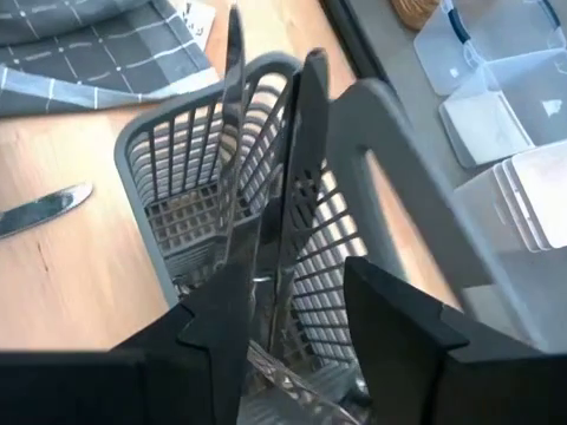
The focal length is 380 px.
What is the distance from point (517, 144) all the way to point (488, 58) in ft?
1.229

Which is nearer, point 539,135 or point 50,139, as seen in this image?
point 50,139

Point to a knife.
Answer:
(232, 142)

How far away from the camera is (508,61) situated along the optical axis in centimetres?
135.7

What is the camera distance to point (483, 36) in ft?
5.270

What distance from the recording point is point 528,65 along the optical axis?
1.442 metres

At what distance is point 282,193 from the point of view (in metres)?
0.183

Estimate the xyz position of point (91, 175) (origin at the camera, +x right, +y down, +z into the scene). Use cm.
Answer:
(-15.2, -2.9, 29.5)

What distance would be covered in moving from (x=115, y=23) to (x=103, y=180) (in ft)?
0.473

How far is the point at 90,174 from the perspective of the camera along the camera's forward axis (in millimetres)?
295

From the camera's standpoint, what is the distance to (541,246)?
118.4 centimetres

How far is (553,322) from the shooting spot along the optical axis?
1431 millimetres

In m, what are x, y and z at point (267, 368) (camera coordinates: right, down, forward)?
(-0.008, 0.080, 0.196)

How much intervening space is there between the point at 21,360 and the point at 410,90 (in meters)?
1.664

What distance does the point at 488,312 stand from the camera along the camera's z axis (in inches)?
5.03

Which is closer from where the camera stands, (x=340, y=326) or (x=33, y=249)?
(x=340, y=326)

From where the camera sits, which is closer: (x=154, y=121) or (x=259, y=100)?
(x=154, y=121)
